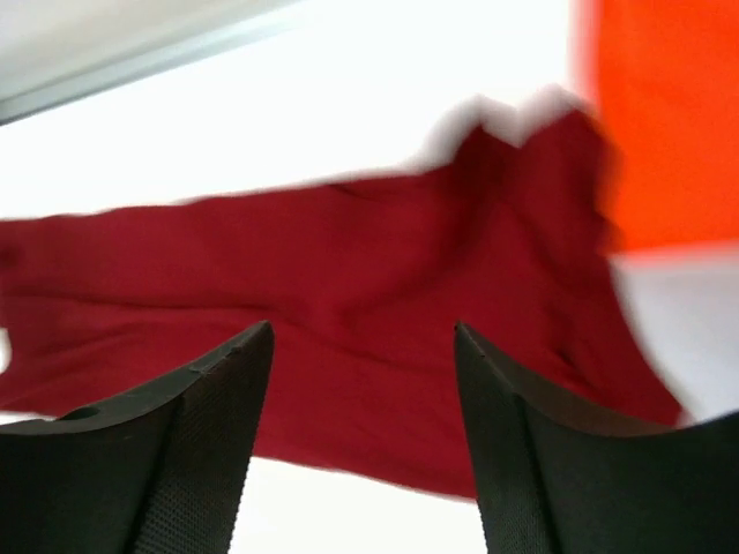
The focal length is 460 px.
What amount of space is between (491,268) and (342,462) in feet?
0.574

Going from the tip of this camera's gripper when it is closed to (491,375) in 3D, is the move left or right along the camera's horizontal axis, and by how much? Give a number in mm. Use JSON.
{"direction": "right", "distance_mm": 31}

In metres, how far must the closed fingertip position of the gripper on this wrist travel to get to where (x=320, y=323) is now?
0.190

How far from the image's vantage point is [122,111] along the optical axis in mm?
442

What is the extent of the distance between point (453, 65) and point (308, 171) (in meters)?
0.131

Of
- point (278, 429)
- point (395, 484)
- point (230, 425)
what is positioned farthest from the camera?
point (278, 429)

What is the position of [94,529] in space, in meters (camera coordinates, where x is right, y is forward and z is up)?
(-0.040, 0.063, -0.036)

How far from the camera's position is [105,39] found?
431mm

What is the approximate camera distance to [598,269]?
0.870 feet

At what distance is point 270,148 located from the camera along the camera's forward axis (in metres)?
0.368

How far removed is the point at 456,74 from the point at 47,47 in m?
0.410

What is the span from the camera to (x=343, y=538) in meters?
0.333

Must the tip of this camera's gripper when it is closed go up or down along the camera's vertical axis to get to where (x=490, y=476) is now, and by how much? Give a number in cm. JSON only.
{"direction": "down", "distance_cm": 2.7}

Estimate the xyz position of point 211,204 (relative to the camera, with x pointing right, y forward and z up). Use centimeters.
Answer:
(-14.3, 38.6, 5.9)

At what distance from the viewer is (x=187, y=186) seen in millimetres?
403

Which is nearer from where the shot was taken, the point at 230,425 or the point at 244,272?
the point at 230,425

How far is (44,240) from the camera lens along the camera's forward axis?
479mm

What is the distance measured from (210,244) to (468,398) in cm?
31.3

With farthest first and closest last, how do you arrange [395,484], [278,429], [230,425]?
1. [278,429]
2. [395,484]
3. [230,425]

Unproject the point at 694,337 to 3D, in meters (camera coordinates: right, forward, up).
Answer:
(0.175, 0.250, -0.036)

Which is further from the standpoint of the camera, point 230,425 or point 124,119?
point 124,119

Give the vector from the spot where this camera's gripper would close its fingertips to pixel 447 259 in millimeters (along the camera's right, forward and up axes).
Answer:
(50, 147, 29)

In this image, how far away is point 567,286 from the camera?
270mm

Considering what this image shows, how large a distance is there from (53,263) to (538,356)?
48.5 centimetres

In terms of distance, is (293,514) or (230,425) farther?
(293,514)

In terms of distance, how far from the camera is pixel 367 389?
1.041ft

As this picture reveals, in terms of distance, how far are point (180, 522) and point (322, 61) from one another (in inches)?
13.44
